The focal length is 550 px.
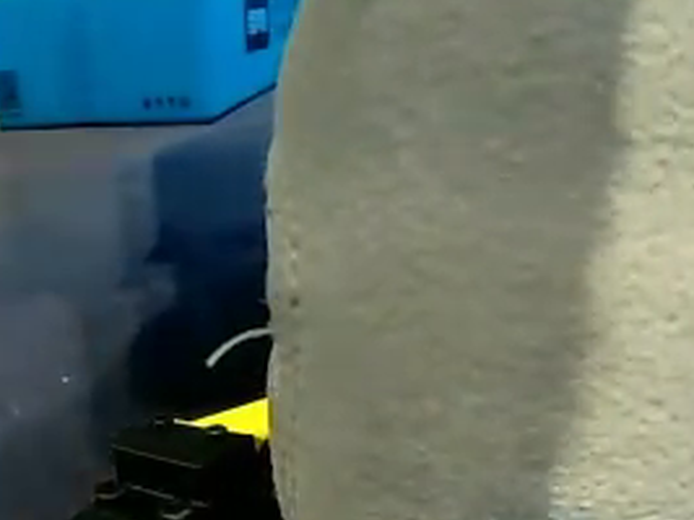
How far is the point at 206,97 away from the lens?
0.435m

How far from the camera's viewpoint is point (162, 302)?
20.7 centimetres

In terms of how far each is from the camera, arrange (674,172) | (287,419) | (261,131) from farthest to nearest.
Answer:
(261,131), (287,419), (674,172)

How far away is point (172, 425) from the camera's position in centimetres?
8.6

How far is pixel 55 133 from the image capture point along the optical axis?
0.469 meters

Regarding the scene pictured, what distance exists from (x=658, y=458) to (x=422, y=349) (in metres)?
0.025

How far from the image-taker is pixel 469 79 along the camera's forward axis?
1.76 inches

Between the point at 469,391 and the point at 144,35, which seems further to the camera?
the point at 144,35

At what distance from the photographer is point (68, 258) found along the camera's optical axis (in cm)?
24.5

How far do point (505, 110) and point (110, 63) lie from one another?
482mm

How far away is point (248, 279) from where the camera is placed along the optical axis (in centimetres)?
21.9

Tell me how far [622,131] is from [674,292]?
0.015 meters

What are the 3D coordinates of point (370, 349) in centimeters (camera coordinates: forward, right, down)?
(5.2, 0.2, 0.9)

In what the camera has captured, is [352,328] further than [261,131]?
No

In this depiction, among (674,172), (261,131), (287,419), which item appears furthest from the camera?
(261,131)

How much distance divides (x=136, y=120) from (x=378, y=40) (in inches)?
18.25

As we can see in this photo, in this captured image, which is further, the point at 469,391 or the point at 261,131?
the point at 261,131

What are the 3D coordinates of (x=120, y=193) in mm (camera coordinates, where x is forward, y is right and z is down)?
(313, -140, -34)

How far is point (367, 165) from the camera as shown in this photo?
0.166ft

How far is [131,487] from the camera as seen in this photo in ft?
0.242

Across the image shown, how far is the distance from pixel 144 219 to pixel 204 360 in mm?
129

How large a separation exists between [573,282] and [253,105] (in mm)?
473

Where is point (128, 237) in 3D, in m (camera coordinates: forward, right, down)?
(0.260, -0.110, -0.008)
